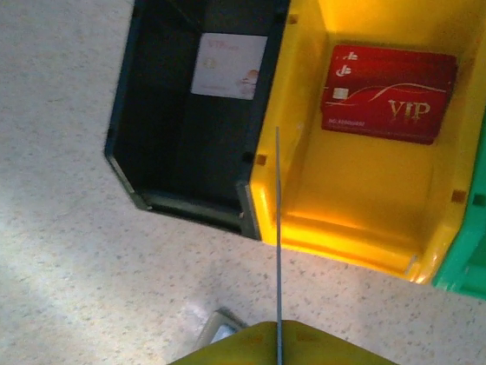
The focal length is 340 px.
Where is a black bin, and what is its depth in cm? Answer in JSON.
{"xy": [170, 130], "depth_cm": 29.3}
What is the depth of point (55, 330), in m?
0.360
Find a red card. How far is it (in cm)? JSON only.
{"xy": [388, 92], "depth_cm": 25.3}
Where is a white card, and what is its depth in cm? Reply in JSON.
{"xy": [227, 65], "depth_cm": 29.7}
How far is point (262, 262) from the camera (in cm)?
29.2
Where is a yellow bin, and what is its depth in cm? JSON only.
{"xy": [343, 209], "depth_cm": 26.5}
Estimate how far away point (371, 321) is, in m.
0.263
